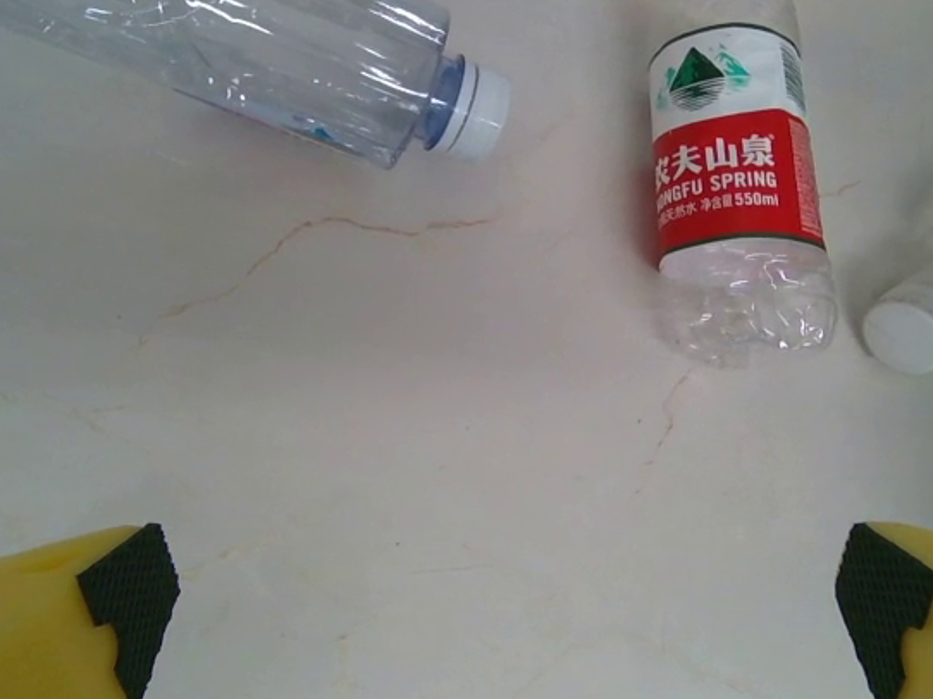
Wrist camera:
Would shoving the red-labelled bottle @ (739,152) rightward bring it closer to the middle of the picture? No.
Pulling the red-labelled bottle @ (739,152) toward the side edge of the photo it's farthest from: right or left? Left.
